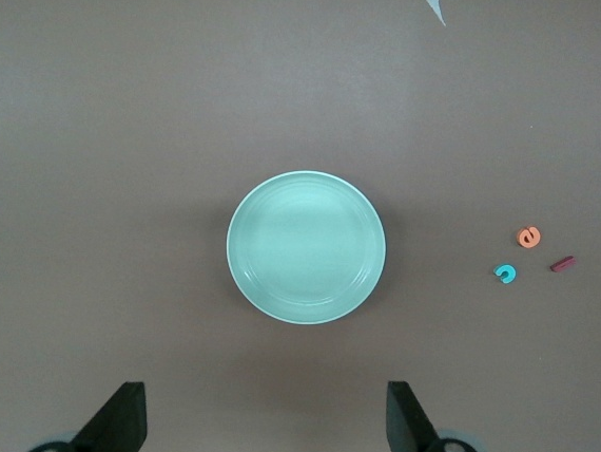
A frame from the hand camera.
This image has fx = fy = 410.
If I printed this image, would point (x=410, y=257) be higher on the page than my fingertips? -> Yes
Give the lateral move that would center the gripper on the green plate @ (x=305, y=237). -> 2.5 cm right
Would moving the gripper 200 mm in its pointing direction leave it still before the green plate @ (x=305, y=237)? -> Yes
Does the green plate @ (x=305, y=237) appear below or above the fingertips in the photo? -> Above
